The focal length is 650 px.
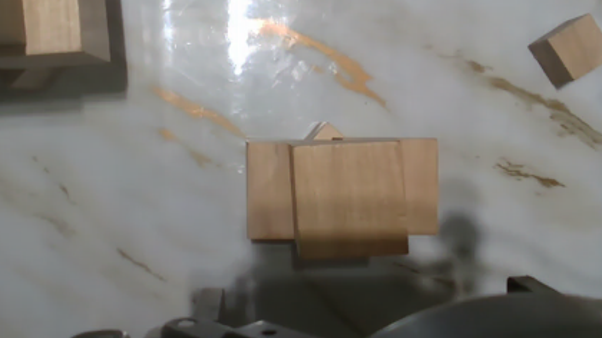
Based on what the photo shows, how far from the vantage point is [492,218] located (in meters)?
0.442

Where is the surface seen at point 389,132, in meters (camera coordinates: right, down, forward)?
(0.058, -0.024, 0.432)

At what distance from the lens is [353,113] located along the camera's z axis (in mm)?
430

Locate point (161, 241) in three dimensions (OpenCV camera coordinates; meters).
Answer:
(-0.093, 0.048, 0.426)

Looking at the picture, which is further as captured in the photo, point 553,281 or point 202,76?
point 553,281

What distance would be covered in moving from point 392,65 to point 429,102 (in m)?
0.035

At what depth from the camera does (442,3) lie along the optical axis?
16.88 inches

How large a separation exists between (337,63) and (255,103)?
0.060 m

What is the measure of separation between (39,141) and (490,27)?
1.002 ft

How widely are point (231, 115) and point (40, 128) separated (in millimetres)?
126

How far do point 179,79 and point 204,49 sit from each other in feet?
0.084

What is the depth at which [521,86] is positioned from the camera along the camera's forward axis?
43.7cm

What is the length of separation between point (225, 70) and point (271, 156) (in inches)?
4.54

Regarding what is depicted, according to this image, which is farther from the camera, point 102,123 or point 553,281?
point 553,281

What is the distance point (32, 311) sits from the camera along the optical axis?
16.66 inches

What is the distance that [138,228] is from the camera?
0.424 meters

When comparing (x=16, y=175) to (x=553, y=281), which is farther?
(x=553, y=281)

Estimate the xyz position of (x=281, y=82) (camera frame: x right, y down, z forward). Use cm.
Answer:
(-1.3, -5.7, 42.5)

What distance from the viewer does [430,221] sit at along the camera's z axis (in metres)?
0.338

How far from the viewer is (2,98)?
1.349 feet

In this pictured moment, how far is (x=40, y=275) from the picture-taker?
0.422 metres
